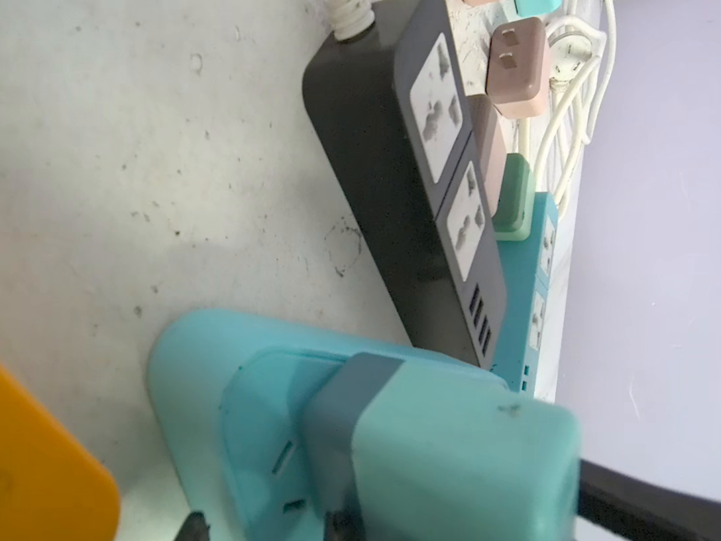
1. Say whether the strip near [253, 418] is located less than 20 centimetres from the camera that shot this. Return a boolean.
true
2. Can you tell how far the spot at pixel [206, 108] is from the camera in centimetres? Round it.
11
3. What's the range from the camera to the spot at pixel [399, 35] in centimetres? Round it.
13
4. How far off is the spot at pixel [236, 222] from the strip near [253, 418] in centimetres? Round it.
6
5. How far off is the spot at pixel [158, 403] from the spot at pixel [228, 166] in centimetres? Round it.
6
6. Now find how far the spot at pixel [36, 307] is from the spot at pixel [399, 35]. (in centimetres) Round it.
12
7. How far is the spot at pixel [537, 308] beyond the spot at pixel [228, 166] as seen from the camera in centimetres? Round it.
21
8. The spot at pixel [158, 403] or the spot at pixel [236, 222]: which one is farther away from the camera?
spot at pixel [236, 222]
